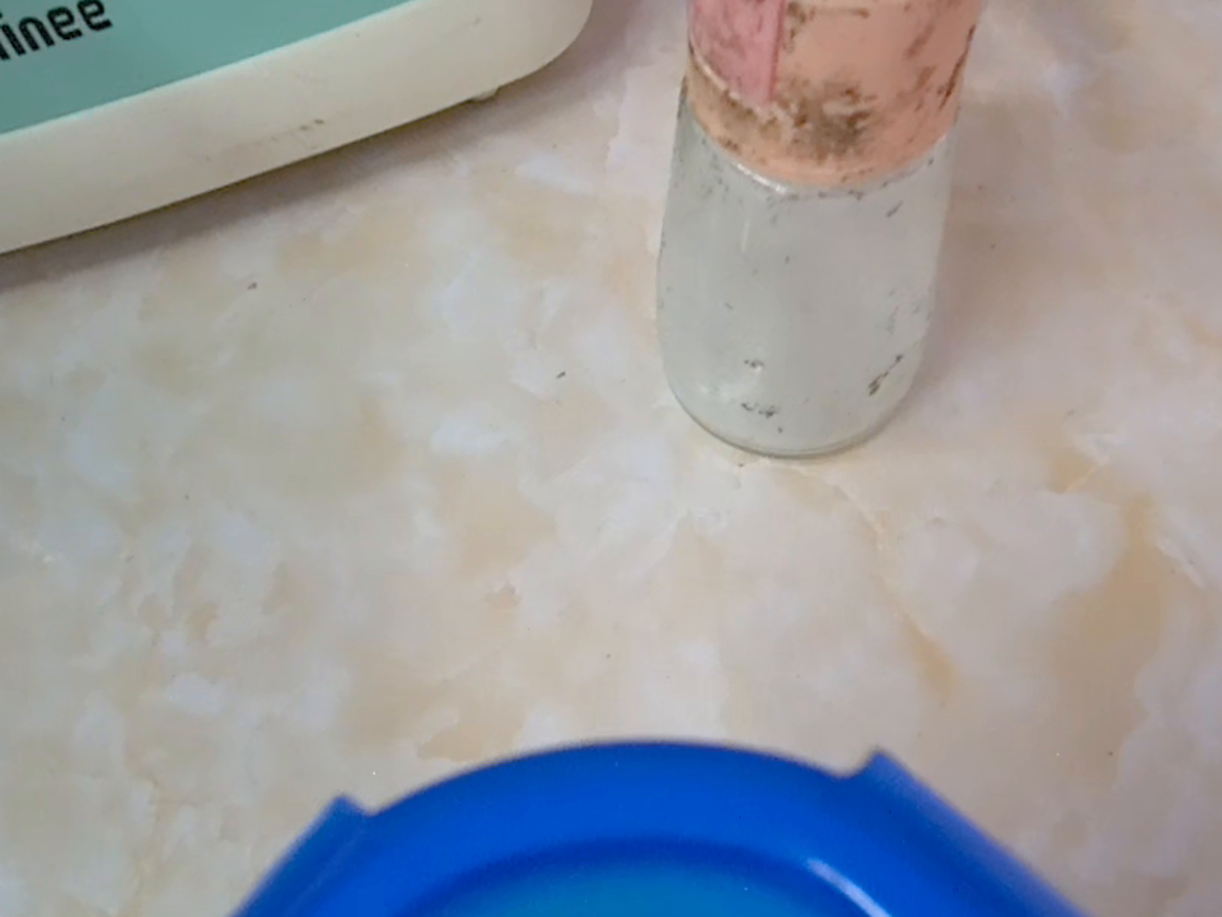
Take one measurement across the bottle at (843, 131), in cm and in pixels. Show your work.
Actual span: about 4.8 cm
Opposite edges: (680, 104), (949, 149)
Span in pixels = sqrt((949 - 680)^2 + (149 - 104)^2) = 273 px
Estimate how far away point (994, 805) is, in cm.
20.7
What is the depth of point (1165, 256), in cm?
26.4
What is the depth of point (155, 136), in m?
0.260
